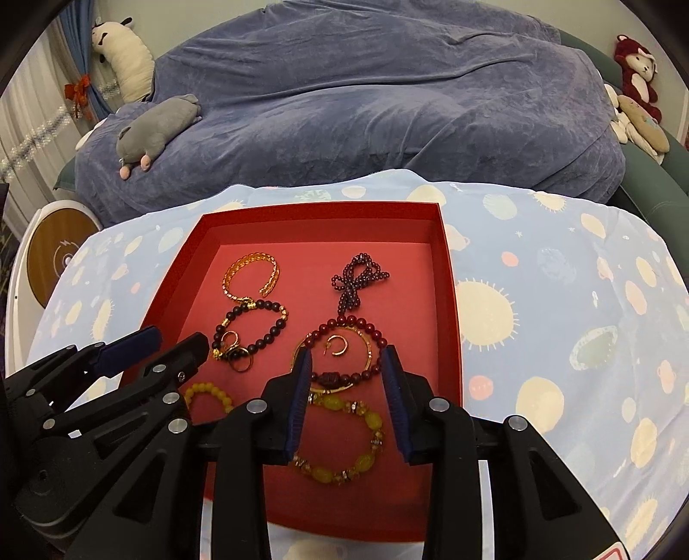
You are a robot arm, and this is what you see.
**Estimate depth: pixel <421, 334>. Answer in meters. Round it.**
0.20 m, roughly.

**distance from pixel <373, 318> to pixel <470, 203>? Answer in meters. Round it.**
Best guess: 0.19 m.

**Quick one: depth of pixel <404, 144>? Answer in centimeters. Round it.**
Estimated at 63 cm.

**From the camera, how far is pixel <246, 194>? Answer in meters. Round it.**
Pixel <246, 194> sits about 0.34 m away.

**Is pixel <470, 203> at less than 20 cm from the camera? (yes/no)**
no

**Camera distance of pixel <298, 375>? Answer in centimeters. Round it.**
Maybe 10 cm.

